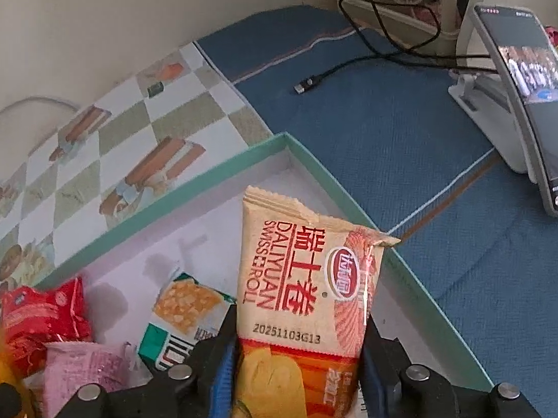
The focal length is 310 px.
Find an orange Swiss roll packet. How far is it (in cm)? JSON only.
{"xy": [310, 268], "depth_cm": 10.3}
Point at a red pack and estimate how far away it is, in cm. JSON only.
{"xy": [36, 318], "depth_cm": 14.4}
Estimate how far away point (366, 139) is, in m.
0.224
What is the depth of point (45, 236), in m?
0.236
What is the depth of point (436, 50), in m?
0.279
